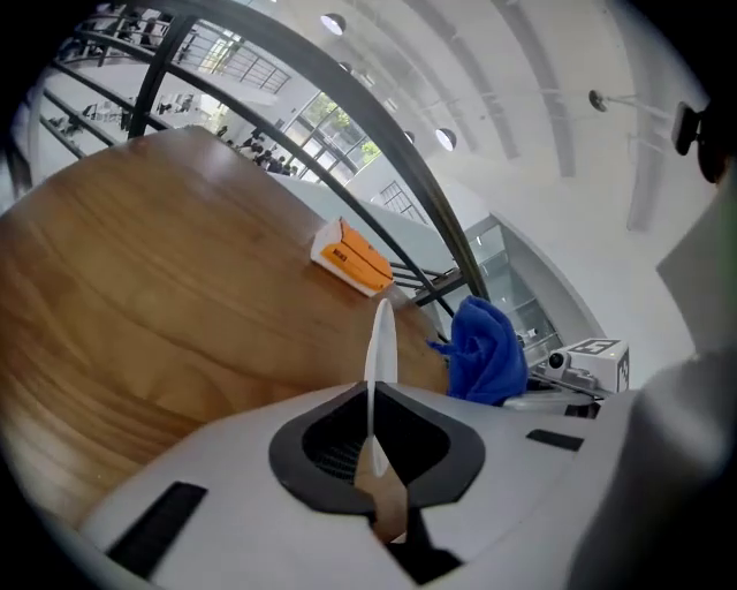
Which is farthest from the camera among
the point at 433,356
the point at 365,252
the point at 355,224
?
the point at 355,224

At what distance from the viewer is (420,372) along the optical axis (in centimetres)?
42.5

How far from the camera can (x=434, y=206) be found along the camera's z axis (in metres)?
0.499

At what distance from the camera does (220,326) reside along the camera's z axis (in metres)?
0.138

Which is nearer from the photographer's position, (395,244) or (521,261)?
(395,244)

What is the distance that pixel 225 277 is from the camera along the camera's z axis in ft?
0.529

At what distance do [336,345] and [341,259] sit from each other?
143 mm

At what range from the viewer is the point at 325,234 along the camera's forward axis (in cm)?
30.2

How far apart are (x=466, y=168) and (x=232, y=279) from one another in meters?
5.685

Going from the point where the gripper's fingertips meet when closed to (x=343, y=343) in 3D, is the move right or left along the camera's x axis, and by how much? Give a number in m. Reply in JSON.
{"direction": "left", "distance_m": 0.046}

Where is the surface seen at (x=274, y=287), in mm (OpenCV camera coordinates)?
(-122, -15, 211)

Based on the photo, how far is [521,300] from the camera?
3.281 meters

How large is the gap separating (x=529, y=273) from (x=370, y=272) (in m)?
4.504

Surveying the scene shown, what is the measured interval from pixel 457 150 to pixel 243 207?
6.872 m

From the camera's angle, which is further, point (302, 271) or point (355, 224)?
point (355, 224)

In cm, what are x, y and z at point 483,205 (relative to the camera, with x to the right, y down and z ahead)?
(233.9, -190.2, 294.0)

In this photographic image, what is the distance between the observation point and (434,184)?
450 mm

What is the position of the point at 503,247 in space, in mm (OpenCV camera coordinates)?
(3390, -1294, 3639)

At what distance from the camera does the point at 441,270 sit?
8.908 feet

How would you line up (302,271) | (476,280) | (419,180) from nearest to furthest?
1. (302,271)
2. (419,180)
3. (476,280)

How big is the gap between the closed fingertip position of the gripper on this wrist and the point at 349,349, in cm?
16.2

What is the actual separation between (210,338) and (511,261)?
5.223 meters

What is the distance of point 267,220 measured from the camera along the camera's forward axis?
0.253 metres

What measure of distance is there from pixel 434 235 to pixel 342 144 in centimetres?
632.4

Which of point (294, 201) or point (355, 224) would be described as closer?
point (294, 201)

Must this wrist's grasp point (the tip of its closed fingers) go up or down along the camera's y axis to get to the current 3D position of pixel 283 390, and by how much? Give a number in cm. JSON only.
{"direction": "down", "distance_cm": 4.1}

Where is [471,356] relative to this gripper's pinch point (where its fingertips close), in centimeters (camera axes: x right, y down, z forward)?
(7.2, -0.8, 1.0)
